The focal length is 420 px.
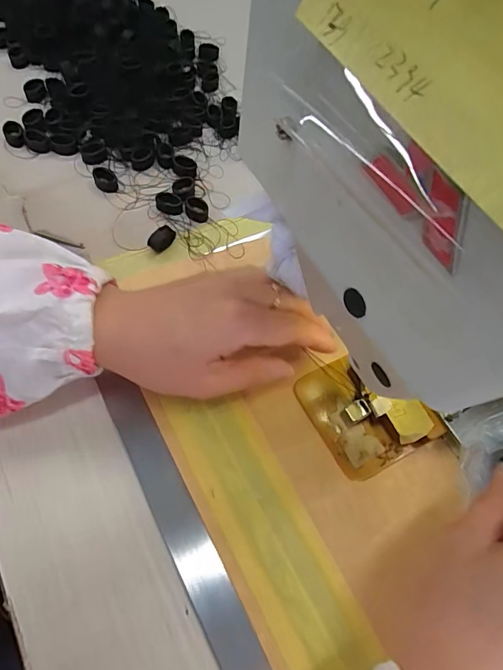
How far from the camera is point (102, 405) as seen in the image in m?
0.261

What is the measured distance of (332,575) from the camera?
0.225m

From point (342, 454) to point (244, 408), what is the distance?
67 mm

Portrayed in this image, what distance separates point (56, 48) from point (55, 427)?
35.2 centimetres

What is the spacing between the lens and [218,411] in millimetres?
260

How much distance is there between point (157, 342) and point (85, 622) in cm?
14.1

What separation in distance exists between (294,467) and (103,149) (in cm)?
29.1

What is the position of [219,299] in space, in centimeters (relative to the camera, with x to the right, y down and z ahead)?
(-1.6, -1.8, 21.6)

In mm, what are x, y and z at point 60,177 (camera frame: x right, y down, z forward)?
(-152, -125, 335)

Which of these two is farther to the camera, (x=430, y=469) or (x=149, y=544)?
(x=430, y=469)

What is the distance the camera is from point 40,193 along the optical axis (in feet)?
1.061

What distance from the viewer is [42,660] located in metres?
0.200

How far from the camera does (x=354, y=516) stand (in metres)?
0.242

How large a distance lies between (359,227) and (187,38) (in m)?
0.422

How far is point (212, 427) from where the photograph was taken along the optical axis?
254 millimetres

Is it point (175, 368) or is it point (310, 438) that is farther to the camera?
point (310, 438)

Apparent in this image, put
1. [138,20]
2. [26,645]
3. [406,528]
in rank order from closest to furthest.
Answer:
[26,645] → [406,528] → [138,20]

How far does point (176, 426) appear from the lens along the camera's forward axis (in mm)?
253

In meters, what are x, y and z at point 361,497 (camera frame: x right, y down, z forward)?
(0.065, 0.096, 0.248)

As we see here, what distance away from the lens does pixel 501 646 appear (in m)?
0.145

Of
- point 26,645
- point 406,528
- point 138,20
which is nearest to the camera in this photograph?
point 26,645

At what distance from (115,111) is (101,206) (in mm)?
109
